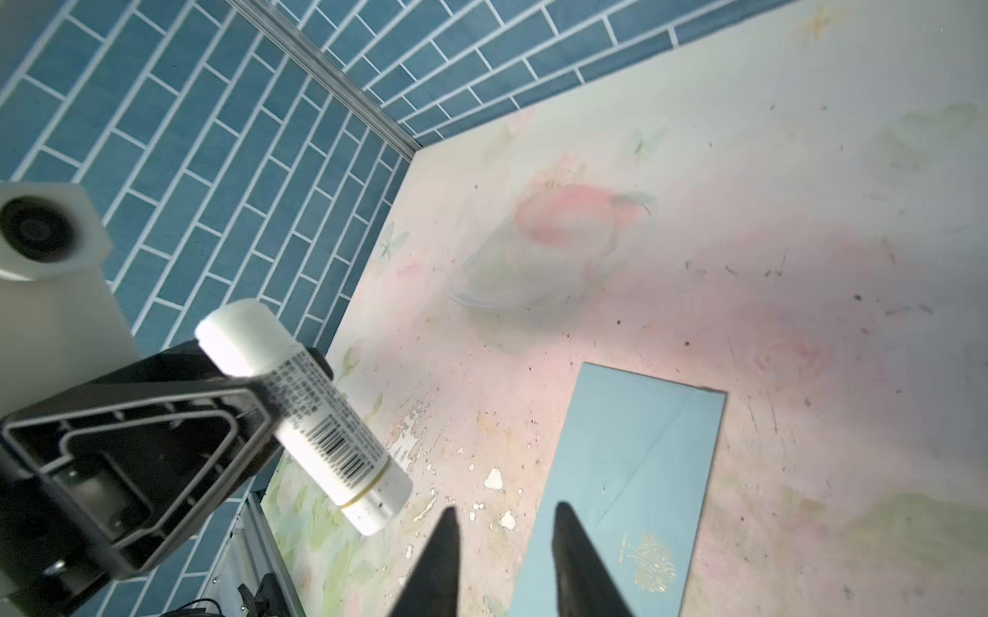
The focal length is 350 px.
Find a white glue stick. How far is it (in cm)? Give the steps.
Position in the image: (245, 339)
Edges: (220, 308), (393, 516)
Span in pixels = √((393 − 220)² + (516 − 308)²) = 271 px
Physical span ≈ 9.3 cm
Depth = focal length × physical span / span in pixels = 350 × 9.3 / 271 = 12.0 cm
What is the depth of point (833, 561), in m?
0.177
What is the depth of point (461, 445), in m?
0.365
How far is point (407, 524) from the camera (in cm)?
37.4
